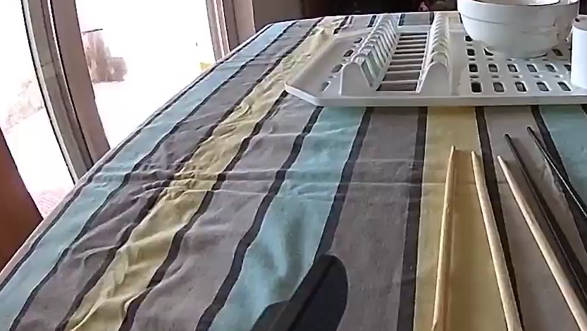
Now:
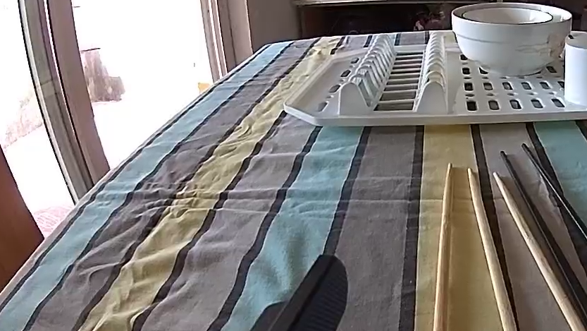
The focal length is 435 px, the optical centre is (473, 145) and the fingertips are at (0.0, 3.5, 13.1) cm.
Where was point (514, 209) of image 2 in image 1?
[518, 194]
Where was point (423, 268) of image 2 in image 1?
[424, 254]
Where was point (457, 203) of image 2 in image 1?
[460, 188]
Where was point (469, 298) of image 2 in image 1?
[471, 287]
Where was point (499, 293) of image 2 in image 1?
[502, 282]
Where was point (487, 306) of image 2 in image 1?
[490, 295]
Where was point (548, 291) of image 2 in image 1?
[552, 280]
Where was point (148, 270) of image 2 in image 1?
[143, 253]
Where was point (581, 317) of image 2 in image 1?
[585, 307]
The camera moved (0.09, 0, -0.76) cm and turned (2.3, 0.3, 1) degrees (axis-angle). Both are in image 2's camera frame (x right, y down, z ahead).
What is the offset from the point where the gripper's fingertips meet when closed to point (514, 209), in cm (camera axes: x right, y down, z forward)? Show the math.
Same point in image 1: (518, 194)
Lens distortion: small
Without the rotation = (518, 194) rotated by (-2.3, -0.3, -1) degrees = (517, 211)
Parallax in x = 517 - 514 = 3 px, too small to triangulate
Estimated depth ~ 28.8 cm
Right of the camera = (x - centre x) * depth / focal length = (514 - 473) * 28.8 / 435 = 2.7 cm
Down from the camera = (y - centre y) * depth / focal length = (209 - 145) * 28.8 / 435 = 4.2 cm
From the fingertips = (right, down, depth) - fingertips = (2.7, 4.2, 28.8) - (0.0, 3.5, 13.1) = (2.7, 0.7, 15.7) cm
Would the fingertips close on that exact spot? no
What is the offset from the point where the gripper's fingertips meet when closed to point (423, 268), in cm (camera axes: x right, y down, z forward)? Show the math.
Same point in image 1: (424, 254)
Lens distortion: small
Without the rotation = (424, 254) rotated by (-2.3, -0.3, -1) degrees = (423, 274)
Parallax in y = 274 - 268 = 6 px, too small to triangulate
Estimated depth ~ 23.9 cm
Right of the camera ~ -2.8 cm
Down from the camera ~ 7.0 cm
From the fingertips = (right, down, depth) - fingertips = (-2.8, 7.0, 23.9) - (0.0, 3.5, 13.1) = (-2.8, 3.5, 10.8) cm
Would the fingertips close on that exact spot? no
